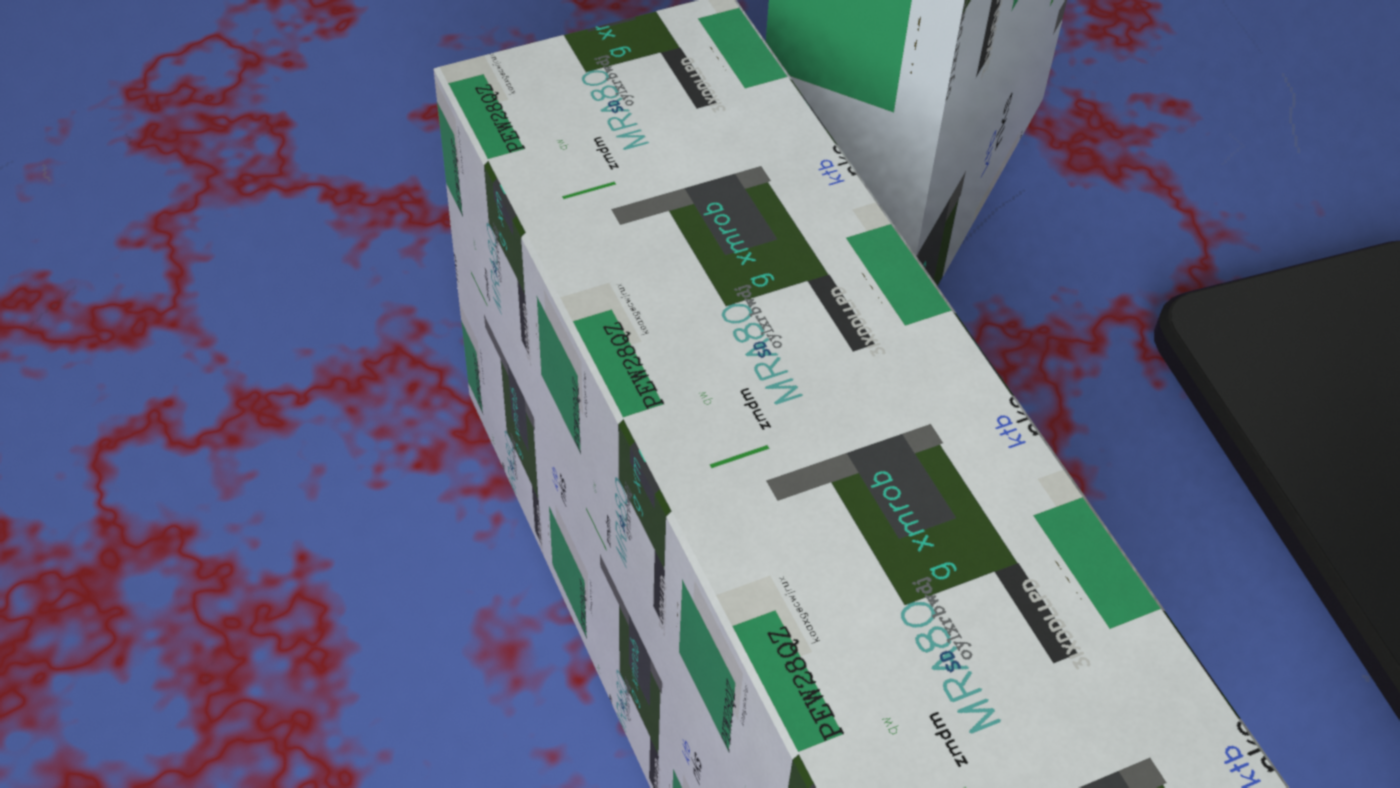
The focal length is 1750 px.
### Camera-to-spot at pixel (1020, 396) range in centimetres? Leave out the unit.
35.8

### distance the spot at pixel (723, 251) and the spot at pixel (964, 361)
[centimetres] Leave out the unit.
4.0

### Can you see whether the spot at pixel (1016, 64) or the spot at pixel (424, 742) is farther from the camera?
spot at pixel (1016, 64)

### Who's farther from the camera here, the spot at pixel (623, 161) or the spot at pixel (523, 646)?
spot at pixel (523, 646)

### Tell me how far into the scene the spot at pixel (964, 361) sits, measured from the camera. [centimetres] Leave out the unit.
25.0

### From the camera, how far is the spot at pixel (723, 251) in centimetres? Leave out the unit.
26.2

